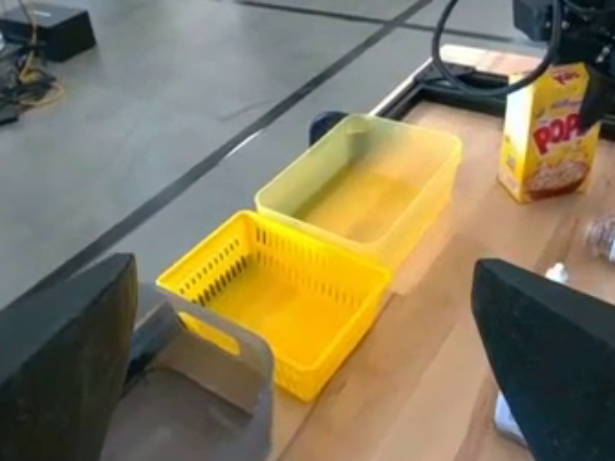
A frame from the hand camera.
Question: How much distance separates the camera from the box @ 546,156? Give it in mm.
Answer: 553mm

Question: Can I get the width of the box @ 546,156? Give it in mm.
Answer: 82mm

